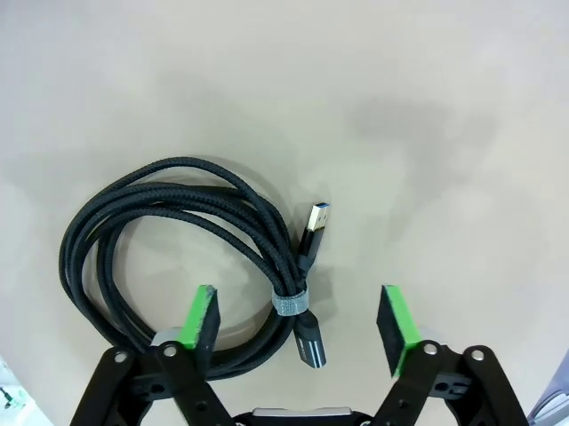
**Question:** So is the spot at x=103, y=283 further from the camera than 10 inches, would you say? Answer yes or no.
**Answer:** No.

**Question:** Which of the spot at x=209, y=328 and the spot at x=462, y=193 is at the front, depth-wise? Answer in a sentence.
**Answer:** For the spot at x=209, y=328 versus the spot at x=462, y=193, closer to the camera is the spot at x=209, y=328.

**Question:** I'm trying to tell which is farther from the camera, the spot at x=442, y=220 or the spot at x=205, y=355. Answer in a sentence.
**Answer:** For the spot at x=442, y=220 versus the spot at x=205, y=355, the deeper object is the spot at x=442, y=220.

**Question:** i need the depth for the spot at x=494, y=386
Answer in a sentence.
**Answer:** From where the picture was taken, the spot at x=494, y=386 is about 2.9 inches away.

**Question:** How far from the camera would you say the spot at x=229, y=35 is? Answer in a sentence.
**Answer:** The estimated depth of the spot at x=229, y=35 from the camera is 4.9 inches.

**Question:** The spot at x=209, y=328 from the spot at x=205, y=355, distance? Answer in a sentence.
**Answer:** The direct distance between the spot at x=209, y=328 and the spot at x=205, y=355 works out to 0.4 inches.

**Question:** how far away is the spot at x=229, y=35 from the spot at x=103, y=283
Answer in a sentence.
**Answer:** The actual distance between the spot at x=103, y=283 and the spot at x=229, y=35 is close to 5.7 inches.

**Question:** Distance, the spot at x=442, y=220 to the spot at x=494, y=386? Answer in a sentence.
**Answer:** Measured point to point, the spot at x=442, y=220 and the spot at x=494, y=386 are 4.1 inches apart.

